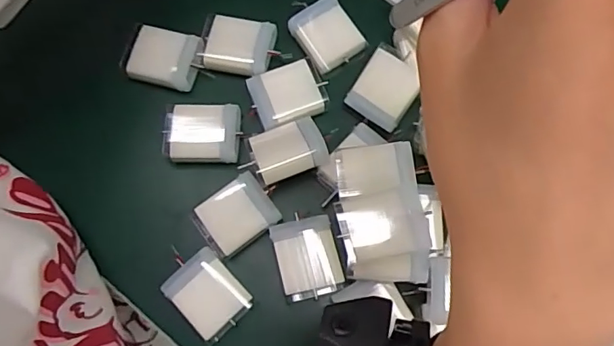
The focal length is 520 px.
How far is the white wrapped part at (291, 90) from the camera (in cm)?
38.0
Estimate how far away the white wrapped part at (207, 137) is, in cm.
38.0
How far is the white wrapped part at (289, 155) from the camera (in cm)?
36.4
